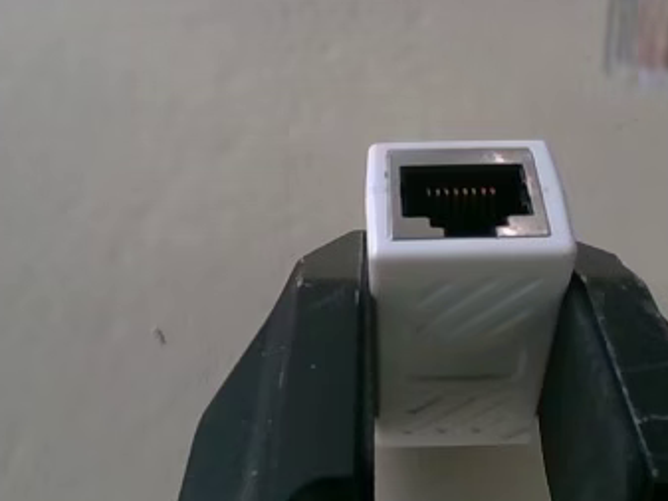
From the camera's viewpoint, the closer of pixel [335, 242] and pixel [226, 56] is pixel [335, 242].
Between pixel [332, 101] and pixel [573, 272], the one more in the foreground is pixel [573, 272].
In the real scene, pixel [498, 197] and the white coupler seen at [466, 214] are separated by 4 mm, point to point.
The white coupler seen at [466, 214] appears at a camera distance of 84 mm.
